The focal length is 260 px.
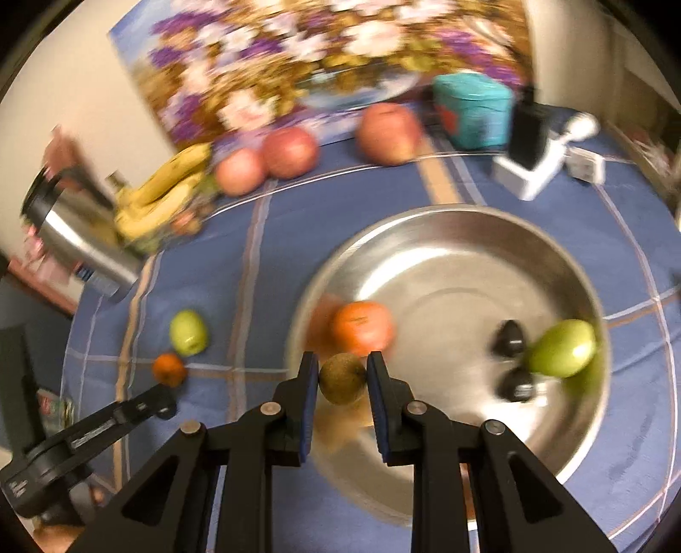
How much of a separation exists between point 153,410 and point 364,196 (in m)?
0.28

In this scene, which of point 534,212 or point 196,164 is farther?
point 196,164

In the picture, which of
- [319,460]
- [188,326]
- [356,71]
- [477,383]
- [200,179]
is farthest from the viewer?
[200,179]

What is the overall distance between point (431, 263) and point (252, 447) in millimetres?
189

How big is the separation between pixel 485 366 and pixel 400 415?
119mm

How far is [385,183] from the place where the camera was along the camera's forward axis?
263 millimetres

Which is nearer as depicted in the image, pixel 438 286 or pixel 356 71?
pixel 438 286

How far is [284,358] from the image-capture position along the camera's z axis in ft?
0.68

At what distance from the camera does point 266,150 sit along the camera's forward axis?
287 millimetres

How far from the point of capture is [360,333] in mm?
168

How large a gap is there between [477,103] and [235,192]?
326mm

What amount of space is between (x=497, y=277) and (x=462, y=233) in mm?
47

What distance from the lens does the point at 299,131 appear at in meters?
0.28

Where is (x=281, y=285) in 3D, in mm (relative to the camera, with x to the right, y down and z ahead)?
(-54, -6, 241)

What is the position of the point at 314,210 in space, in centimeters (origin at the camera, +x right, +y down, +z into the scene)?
(-2.7, -8.8, 27.2)

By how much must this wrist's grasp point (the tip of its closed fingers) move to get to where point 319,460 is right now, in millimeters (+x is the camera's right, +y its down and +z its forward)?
(-13, 67, 6)

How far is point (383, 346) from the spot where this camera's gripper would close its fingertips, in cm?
5.3

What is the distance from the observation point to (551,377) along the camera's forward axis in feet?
0.45

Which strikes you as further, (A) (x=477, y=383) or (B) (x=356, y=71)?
(B) (x=356, y=71)

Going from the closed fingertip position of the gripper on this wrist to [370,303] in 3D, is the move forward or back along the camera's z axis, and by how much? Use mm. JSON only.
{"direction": "forward", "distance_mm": 50}

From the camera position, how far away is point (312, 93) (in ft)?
0.90

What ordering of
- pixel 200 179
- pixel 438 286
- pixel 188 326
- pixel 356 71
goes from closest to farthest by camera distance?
pixel 438 286, pixel 188 326, pixel 356 71, pixel 200 179

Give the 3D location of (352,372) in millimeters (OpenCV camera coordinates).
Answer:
(6, 38, 120)

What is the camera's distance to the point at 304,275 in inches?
9.38

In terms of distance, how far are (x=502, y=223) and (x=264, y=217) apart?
253 millimetres

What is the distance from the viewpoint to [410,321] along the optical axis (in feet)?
0.63

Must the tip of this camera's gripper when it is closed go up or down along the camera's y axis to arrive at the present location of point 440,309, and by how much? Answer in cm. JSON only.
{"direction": "up", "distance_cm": 2.3}
